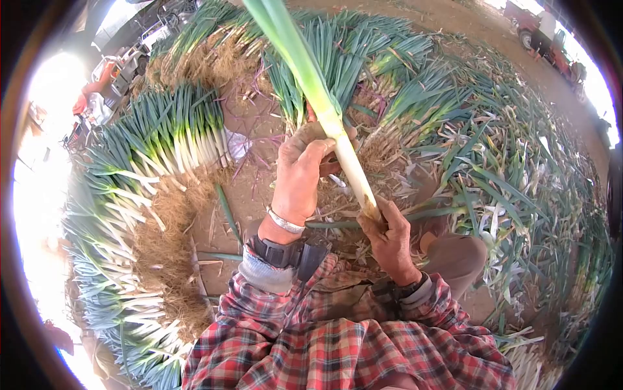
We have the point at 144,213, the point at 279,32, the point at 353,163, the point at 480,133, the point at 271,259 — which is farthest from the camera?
the point at 480,133

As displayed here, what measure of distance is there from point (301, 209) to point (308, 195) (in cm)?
2.1

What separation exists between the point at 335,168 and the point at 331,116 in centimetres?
8.4

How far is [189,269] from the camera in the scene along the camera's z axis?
0.81m

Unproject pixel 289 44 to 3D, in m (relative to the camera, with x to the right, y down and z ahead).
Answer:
(-0.031, -0.153, 0.164)

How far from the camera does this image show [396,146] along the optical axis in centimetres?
94.1

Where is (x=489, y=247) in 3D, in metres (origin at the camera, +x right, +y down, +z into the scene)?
(0.816, 0.261, 0.672)

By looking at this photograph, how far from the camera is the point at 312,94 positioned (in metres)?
0.20

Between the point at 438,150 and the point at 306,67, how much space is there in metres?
0.94

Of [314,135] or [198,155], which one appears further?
[198,155]

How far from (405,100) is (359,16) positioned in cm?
92.0

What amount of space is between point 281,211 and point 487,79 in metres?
1.93

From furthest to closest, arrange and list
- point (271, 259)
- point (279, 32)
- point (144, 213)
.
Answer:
point (144, 213), point (271, 259), point (279, 32)

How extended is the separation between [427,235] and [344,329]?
646mm

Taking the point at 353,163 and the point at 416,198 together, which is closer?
the point at 353,163

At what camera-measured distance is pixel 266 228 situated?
23.8 centimetres

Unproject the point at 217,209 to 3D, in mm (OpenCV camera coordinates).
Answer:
(-541, 91, 963)

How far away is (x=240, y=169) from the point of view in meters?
1.03

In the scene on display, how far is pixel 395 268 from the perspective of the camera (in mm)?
287

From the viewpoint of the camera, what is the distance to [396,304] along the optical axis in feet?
1.09

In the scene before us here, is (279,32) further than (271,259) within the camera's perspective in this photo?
No

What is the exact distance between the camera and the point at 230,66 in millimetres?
1126

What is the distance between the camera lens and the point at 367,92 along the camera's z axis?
1.03 m
